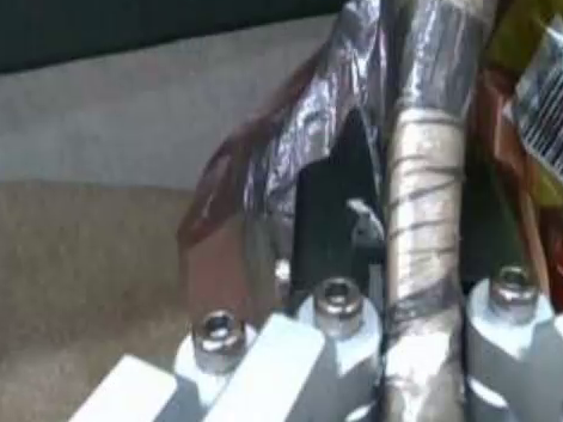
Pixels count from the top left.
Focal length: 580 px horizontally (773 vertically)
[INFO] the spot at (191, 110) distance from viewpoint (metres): 0.367
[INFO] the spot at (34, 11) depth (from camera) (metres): 0.241
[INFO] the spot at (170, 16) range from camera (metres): 0.254
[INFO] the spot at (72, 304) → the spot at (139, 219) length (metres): 0.063
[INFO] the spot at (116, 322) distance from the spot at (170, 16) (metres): 0.201
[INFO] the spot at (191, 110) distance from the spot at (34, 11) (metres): 0.134
